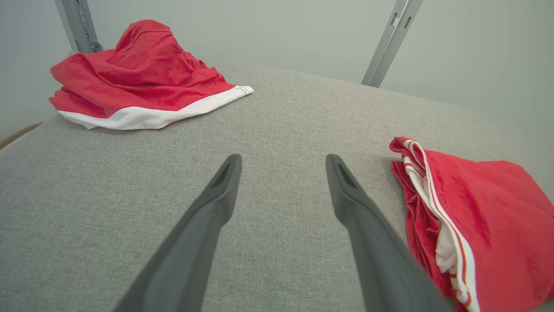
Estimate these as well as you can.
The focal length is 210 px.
Compute the norm of the vector from the spot at 474,93 to the garment at pixel 484,216.
It comes to 87.3 centimeters.

Find the depth of the garment at pixel 484,216.
18.7 centimeters.

please estimate depth for the spot at 107,279
Looks like 14.6 centimeters.

How far would I have to move to get from the spot at 271,193 to the spot at 455,248 in a straight line?
~16.2 centimeters

Give me the depth of the spot at 271,193.
That's 20.8 centimeters.

I want the depth gap: how far behind the spot at 455,248 is the spot at 471,141?
I'd say 17.9 centimeters.

Of the two, the spot at 253,104 and the spot at 474,93, which one is farther back?
Probably the spot at 474,93.

